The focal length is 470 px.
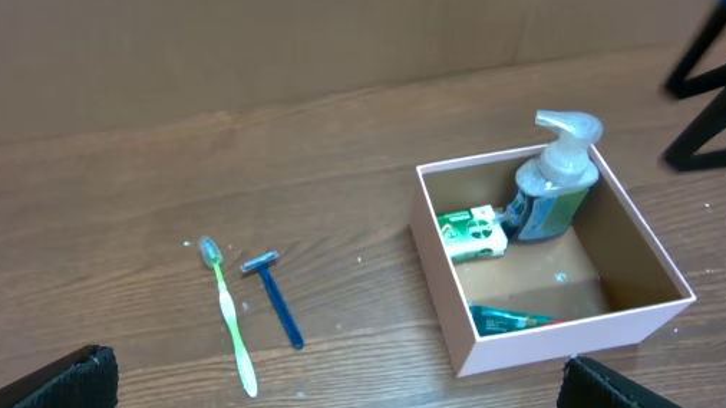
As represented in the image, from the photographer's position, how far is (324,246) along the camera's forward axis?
546 millimetres

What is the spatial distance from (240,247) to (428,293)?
22.4cm

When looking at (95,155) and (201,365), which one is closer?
(201,365)

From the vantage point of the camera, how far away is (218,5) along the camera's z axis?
1.838 feet

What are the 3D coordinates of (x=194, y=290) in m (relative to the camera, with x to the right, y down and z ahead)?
(-0.190, 0.098, 0.512)

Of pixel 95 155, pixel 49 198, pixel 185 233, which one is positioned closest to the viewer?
pixel 185 233

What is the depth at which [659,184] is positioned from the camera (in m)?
0.59

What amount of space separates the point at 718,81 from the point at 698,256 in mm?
306

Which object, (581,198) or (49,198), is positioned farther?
(49,198)

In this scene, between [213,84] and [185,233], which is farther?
[213,84]

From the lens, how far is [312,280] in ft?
1.70

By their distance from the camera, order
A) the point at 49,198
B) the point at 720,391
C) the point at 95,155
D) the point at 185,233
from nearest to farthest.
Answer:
the point at 720,391, the point at 185,233, the point at 49,198, the point at 95,155

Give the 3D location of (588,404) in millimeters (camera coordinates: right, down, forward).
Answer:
(41, 37, 87)

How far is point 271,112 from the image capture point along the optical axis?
0.69 m

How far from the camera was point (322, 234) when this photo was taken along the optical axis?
0.56 metres

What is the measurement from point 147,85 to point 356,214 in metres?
0.34

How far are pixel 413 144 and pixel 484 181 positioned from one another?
14.9cm

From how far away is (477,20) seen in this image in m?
0.66

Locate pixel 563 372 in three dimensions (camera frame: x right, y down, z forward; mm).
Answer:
(192, 162, 456)

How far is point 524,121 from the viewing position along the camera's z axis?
2.173 feet

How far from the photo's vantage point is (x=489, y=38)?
0.69 m

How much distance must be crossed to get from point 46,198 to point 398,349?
0.50 meters

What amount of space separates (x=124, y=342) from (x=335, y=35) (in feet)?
1.50
